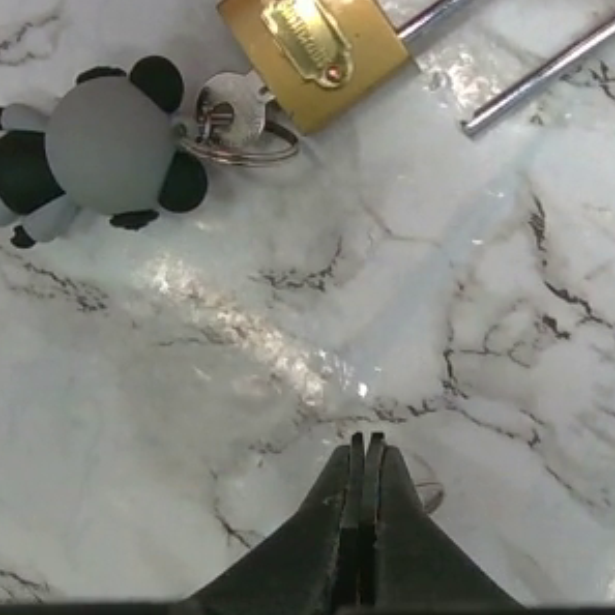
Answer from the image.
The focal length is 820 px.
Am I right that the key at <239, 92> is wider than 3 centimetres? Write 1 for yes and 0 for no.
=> 0
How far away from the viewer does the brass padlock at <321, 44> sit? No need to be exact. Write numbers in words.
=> Fifteen centimetres.
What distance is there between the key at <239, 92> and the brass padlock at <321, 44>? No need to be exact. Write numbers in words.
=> Two centimetres.
